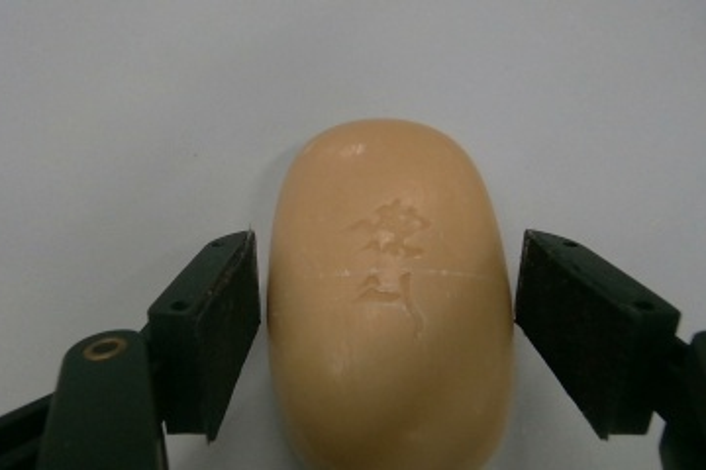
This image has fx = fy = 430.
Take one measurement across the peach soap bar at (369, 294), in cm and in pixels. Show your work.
True size ≈ 4.9 cm
Opposite edges: (269, 294), (508, 294)
Size in the image = 508 - 269 = 239 px
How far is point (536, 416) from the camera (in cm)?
10.8
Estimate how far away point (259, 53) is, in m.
0.15
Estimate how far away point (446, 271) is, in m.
0.08
